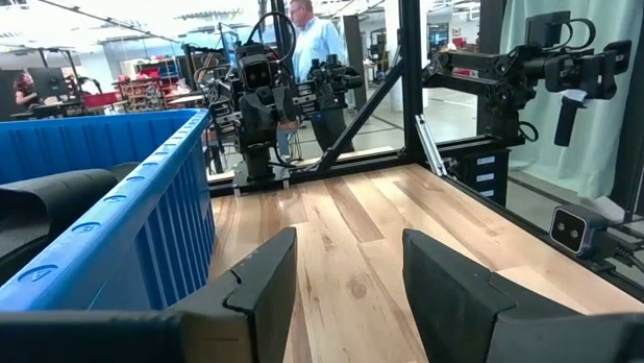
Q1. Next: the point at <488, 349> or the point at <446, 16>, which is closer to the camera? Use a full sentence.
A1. Of the point at <488, 349> and the point at <446, 16>, the camera is closer to the point at <488, 349>.

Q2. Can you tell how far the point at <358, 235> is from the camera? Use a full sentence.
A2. Measured from the camera, the point at <358, 235> is 0.51 m away.

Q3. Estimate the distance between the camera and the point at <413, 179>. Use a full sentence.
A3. In camera coordinates, the point at <413, 179> has a depth of 0.69 m.

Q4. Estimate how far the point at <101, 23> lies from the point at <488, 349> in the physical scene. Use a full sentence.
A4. The distance from the point at <488, 349> to the point at <101, 23> is 4.93 m.

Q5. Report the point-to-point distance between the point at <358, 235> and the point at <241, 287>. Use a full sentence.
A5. distance from the point at <358, 235> to the point at <241, 287> is roughly 0.45 m

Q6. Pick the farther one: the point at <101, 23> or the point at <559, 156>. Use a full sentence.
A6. Of the point at <101, 23> and the point at <559, 156>, the one farther from the camera is the point at <101, 23>.

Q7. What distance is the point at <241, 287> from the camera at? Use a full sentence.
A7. Along the camera's viewing axis, the point at <241, 287> is 0.07 m out.

